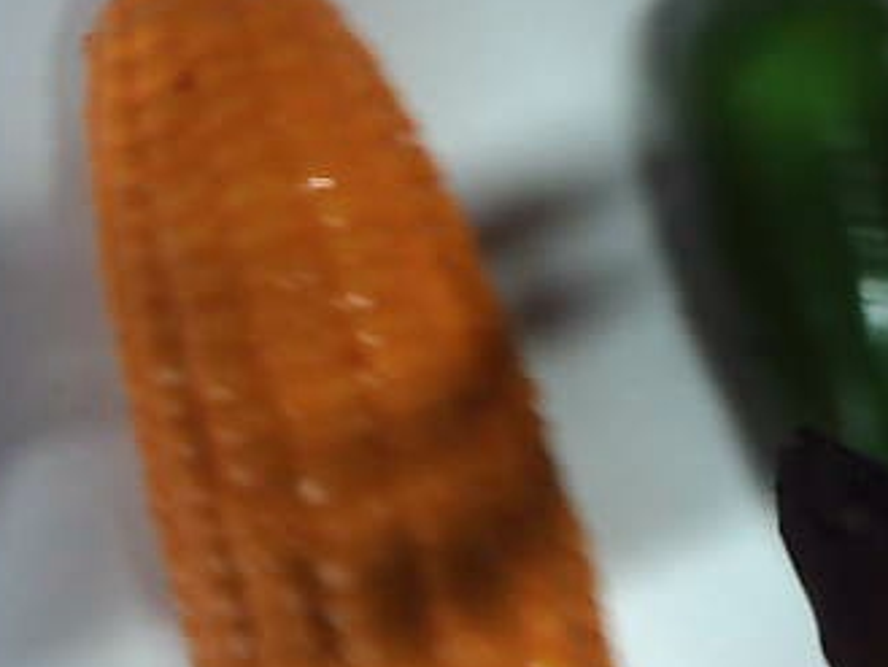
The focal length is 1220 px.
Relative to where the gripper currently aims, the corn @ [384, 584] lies 0.1in right and 0.4in down.
